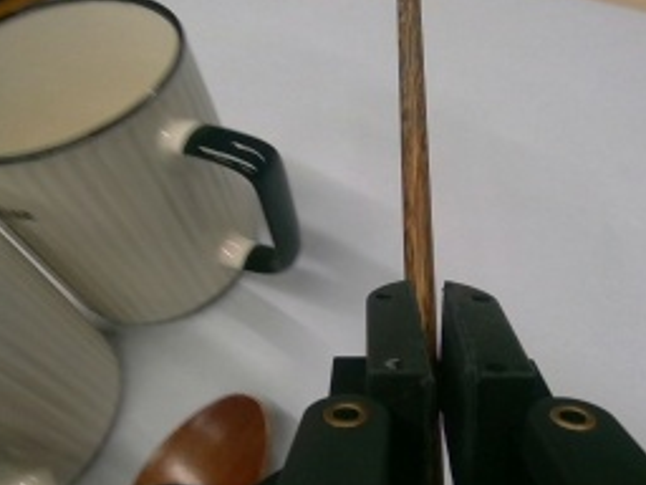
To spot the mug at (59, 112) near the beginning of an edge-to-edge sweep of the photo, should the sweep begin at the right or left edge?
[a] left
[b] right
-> a
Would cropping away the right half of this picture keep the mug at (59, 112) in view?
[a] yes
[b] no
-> a
